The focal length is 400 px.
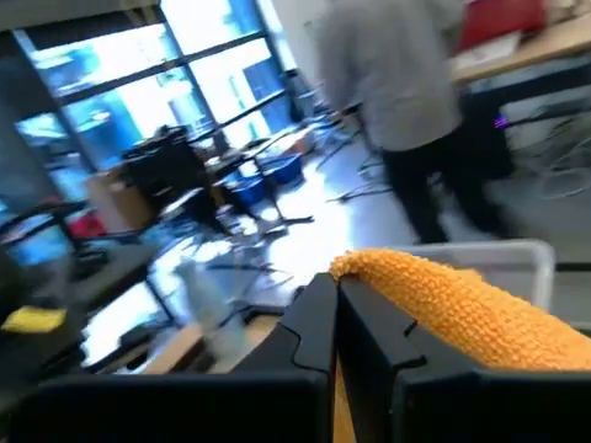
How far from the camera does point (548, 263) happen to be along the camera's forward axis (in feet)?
1.388

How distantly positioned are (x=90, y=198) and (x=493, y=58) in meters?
2.427

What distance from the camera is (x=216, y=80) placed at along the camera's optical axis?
14.284ft

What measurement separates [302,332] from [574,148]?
3.197m

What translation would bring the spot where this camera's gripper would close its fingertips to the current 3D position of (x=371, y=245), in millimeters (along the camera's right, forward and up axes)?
(503, 2606, -144)

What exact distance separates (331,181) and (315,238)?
109.3cm

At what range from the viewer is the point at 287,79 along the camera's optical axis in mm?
4953

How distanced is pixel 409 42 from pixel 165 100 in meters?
3.217

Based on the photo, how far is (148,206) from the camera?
2412 millimetres

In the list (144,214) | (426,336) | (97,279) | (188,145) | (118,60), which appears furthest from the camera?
(118,60)

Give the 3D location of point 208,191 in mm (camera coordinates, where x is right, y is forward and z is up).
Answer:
(-588, 2718, 205)

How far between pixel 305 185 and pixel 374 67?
300.0 cm

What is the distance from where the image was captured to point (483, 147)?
2882 mm

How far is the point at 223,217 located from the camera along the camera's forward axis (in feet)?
11.458

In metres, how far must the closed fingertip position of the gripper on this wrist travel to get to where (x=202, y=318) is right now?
0.543

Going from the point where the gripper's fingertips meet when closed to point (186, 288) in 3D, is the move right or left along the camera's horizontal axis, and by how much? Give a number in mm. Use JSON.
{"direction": "left", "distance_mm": 175}

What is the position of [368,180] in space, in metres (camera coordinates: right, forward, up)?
(0.683, 3.723, 0.385)

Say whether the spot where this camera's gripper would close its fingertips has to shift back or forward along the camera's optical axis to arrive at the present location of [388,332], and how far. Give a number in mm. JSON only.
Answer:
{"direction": "back", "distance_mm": 38}

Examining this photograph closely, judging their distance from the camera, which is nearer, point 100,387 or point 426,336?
point 100,387

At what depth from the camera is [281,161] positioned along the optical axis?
175.31 inches

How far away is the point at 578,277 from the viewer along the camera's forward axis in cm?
171.7

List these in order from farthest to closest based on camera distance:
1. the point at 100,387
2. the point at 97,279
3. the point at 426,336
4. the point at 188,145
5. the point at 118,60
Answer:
the point at 118,60, the point at 188,145, the point at 97,279, the point at 426,336, the point at 100,387

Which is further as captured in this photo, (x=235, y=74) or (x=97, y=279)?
(x=235, y=74)

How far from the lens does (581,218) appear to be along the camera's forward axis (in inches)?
80.52

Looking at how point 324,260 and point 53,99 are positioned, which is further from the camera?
point 53,99

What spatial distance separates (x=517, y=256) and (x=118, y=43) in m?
4.047

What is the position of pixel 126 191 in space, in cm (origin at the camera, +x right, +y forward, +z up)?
(-98.0, 231.9, 17.5)
